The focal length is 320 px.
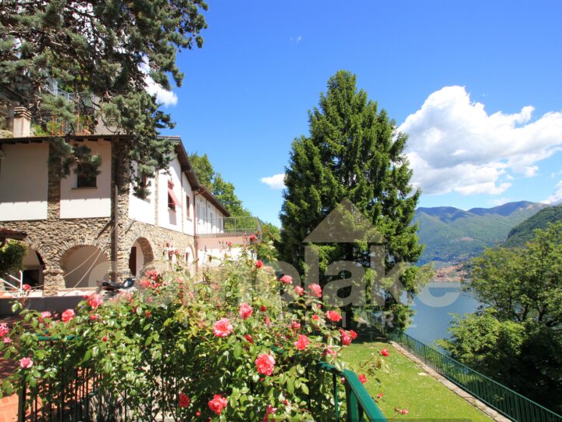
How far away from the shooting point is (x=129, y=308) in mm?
2650

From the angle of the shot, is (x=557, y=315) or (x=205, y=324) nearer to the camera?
(x=205, y=324)

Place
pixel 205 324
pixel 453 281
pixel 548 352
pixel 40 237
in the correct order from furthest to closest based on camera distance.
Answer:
pixel 453 281 → pixel 548 352 → pixel 40 237 → pixel 205 324

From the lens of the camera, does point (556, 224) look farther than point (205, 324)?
Yes

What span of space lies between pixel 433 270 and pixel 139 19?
1408cm

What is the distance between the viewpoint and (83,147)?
719 centimetres

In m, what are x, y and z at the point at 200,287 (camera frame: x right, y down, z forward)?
(-0.65, 0.62, 2.63)

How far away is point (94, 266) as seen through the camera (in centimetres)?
1448

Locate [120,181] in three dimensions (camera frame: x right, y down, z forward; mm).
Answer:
(-5926, -1080, 11802)

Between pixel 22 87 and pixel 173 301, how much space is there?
7.13 metres

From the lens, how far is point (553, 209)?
55110 millimetres

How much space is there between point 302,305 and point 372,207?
40.5 ft

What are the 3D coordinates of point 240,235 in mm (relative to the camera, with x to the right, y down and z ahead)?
(-2549, 1561, 20405)

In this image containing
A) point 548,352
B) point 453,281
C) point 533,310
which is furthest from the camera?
point 453,281

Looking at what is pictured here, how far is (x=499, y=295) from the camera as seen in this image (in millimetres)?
17780

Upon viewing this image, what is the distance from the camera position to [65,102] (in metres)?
6.50

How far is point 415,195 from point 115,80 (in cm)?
1243

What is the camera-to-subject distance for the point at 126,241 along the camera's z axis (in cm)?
1180

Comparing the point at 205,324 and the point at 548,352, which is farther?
the point at 548,352

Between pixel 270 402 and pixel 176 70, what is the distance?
8.41m

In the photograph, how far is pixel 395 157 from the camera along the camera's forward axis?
15357 millimetres

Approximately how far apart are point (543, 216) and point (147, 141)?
69.6 m

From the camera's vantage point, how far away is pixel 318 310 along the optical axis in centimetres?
220
